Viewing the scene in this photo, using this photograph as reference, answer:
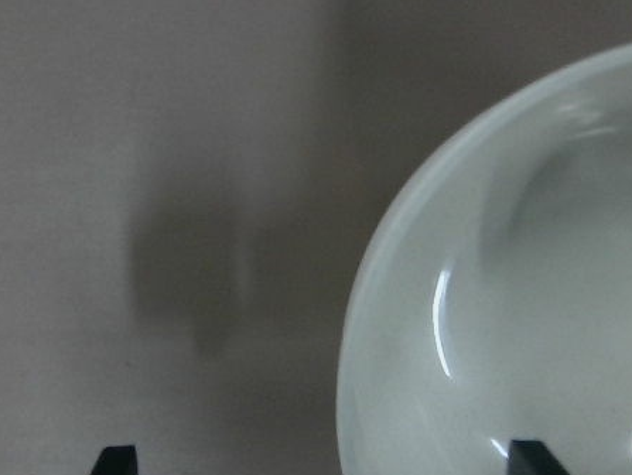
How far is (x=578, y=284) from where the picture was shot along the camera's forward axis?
0.21 meters

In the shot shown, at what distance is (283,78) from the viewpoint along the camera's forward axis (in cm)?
19.0

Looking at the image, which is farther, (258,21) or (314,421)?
(314,421)

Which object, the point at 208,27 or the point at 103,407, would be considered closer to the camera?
the point at 208,27

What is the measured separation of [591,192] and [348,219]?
7.3cm

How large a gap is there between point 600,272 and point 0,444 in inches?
7.70

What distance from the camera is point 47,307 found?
197 mm

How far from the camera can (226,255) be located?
0.20 m

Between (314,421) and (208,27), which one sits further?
(314,421)

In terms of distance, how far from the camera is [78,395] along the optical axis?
0.667 feet

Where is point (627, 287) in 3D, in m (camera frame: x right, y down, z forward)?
(0.095, 0.015, 0.209)

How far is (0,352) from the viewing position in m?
0.20

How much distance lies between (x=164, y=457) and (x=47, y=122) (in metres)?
0.11

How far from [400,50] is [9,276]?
135 millimetres

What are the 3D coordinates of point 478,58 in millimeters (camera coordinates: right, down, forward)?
(47, -53, 196)

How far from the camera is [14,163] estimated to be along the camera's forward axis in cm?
18.7

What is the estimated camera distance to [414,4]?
7.48 inches

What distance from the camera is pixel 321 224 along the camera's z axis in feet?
0.66

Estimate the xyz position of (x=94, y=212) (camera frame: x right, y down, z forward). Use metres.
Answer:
(-0.067, -0.007, 0.192)

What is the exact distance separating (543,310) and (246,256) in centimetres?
9.3
